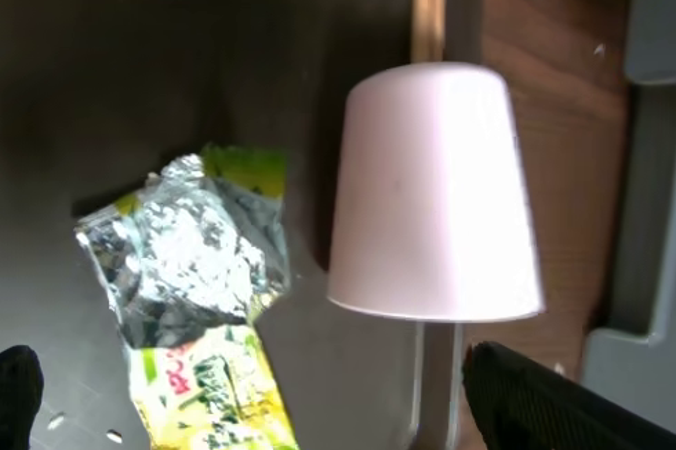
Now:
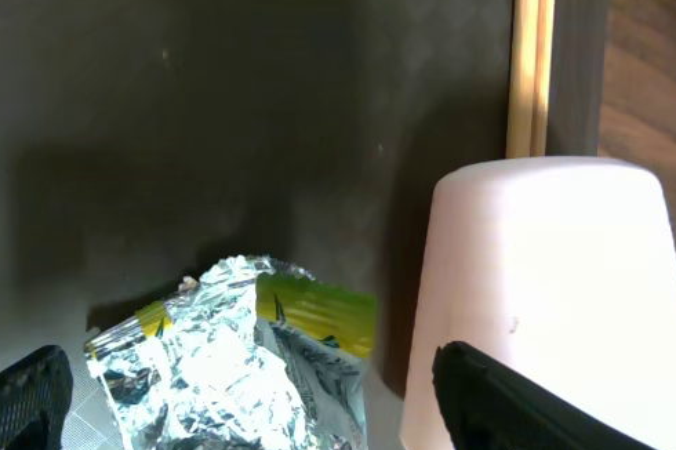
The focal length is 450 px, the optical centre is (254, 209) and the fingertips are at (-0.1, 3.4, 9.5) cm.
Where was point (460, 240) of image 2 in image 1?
[361, 134]
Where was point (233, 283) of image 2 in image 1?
[189, 178]
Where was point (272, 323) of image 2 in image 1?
[214, 179]
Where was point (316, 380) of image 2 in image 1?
[248, 221]
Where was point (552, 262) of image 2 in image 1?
[425, 141]
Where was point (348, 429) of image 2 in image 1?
[270, 257]
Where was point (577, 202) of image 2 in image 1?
[442, 96]
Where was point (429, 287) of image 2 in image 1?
[342, 177]
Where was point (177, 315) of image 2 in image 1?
[144, 199]
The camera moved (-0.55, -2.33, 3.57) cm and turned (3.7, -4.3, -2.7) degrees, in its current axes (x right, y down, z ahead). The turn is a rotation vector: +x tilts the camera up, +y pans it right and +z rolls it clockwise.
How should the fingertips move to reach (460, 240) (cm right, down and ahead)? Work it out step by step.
Same point in image 1: (361, 134)
Lens distortion: small
Without the rotation = (361, 134) rotated by (-3.7, 4.3, 2.7) degrees = (399, 168)
Parallax in y = 168 - 240 = -72 px
Pixels from centre = 168 - 209 = -41 px
Depth = (focal length * move down - pixels from centre * move ahead) / parallax = (450 * (-2.33) - (-41) * 3.57) / (-72) = (-1048.5 - (-146.37)) / (-72) = -902.13 / (-72) = 12.5 cm
Right of the camera = (x - centre x) * depth / focal length = (460 - 254) * 12.5 / 450 = 5.7 cm
Down from the camera = (y - centre y) * depth / focal length = (240 - 209) * 12.5 / 450 = 0.9 cm
Offset = (right, down, depth) - fingertips = (5.7, 0.9, 12.5) - (-0.1, 3.4, 9.5) = (5.8, -2.5, 3.0) cm
Between the fingers? no
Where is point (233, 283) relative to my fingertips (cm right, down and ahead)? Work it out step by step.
Same point in image 1: (189, 178)
Lens distortion: small
Without the rotation = (189, 178) rotated by (-3.7, 4.3, 2.7) degrees = (224, 205)
Parallax in y = 205 - 283 = -78 px
Pixels from centre = 205 - 209 = -4 px
Depth = (focal length * move down - pixels from centre * move ahead) / parallax = (450 * (-2.33) - (-4) * 3.57) / (-78) = (-1048.5 - (-14.28)) / (-78) = -1034.22 / (-78) = 13.3 cm
Right of the camera = (x - centre x) * depth / focal length = (233 - 254) * 13.3 / 450 = -0.6 cm
Down from the camera = (y - centre y) * depth / focal length = (283 - 209) * 13.3 / 450 = 2.2 cm
Offset = (right, down, depth) - fingertips = (-0.6, 2.2, 13.3) - (-0.1, 3.4, 9.5) = (-0.5, -1.2, 3.8) cm
Between the fingers? no
